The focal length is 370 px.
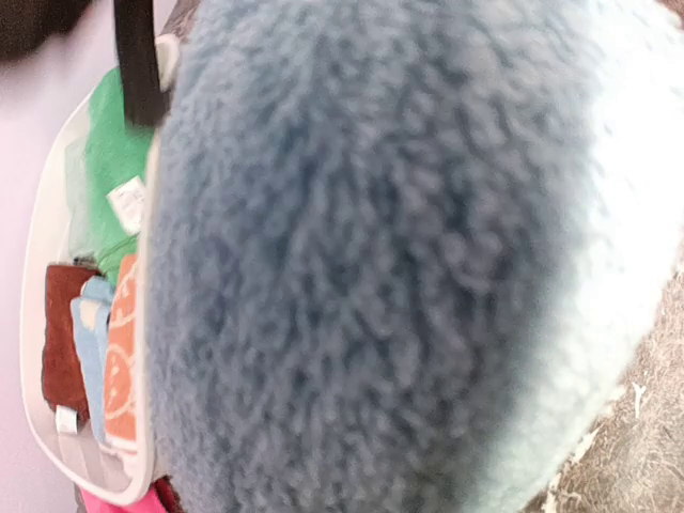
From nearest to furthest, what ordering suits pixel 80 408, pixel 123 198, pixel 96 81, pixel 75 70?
pixel 123 198 → pixel 80 408 → pixel 75 70 → pixel 96 81

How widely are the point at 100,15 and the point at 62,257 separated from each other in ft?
1.10

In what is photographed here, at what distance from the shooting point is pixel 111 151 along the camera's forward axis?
22.4cm

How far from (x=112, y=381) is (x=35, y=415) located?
0.652 ft

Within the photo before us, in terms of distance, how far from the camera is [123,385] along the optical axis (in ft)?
0.63

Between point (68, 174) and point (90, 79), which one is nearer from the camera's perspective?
point (68, 174)

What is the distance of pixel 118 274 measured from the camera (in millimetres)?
243

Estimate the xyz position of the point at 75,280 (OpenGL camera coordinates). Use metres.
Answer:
(-0.246, -0.022, -0.291)

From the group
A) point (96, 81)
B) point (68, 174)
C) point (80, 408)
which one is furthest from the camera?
point (96, 81)

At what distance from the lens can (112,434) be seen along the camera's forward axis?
0.18 meters

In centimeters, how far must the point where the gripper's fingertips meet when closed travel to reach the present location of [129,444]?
15.8

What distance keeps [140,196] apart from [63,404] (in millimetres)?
231

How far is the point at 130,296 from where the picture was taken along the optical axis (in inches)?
8.28

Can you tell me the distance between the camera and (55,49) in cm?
31.7

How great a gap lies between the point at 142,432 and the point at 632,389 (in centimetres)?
24.6

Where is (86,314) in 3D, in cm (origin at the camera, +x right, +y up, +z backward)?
(-19.3, -4.5, -24.0)

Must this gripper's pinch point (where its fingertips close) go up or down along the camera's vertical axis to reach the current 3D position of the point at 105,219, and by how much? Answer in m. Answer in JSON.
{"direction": "up", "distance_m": 0.082}

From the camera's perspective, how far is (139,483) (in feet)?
0.52

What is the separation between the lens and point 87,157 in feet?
0.78

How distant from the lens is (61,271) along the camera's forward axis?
289mm

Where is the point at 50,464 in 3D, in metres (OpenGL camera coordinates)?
(-0.392, -0.287, -0.346)

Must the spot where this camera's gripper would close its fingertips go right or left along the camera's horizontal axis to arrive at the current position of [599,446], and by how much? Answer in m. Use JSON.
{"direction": "right", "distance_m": 0.125}

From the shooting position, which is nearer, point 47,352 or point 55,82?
point 47,352

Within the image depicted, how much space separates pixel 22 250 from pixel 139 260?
30.4 cm

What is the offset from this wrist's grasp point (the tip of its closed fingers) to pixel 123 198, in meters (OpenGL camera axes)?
(-0.144, 0.094, -0.127)

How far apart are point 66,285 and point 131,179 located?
15.7 cm

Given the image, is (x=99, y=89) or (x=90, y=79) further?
(x=90, y=79)
